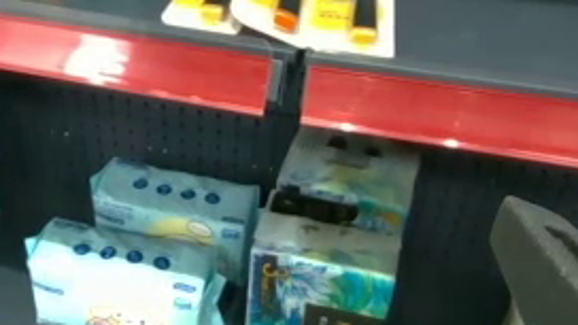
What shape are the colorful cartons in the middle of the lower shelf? Rectangular box
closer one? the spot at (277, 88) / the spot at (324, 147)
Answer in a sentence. It's the spot at (277, 88).
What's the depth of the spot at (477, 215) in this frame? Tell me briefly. Close to 84.7 cm.
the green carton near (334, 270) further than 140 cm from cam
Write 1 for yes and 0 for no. 0
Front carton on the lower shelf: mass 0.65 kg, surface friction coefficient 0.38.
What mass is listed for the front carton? 0.65 kg
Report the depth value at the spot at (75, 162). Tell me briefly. Roughly 91.3 cm from the viewpoint.
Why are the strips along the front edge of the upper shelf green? They aren't green, those strips are red.
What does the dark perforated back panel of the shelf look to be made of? Painted metal, by the look of it
